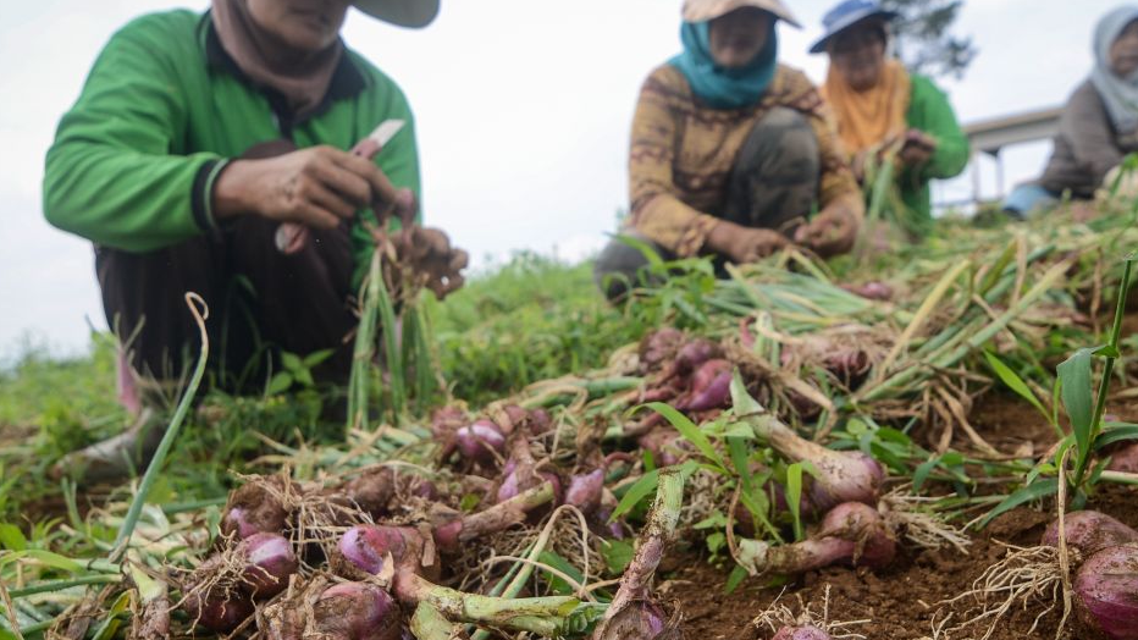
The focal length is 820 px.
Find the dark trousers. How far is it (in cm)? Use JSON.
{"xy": [235, 301], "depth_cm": 153.0}
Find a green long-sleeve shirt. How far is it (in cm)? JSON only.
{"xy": [193, 134], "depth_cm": 148.7}
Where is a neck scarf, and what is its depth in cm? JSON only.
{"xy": [255, 43], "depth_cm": 145.8}
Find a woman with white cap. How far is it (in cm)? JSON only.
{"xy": [729, 132], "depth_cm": 209.4}
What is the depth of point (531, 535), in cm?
80.5
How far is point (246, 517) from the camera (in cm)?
78.6
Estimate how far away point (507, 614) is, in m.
0.658
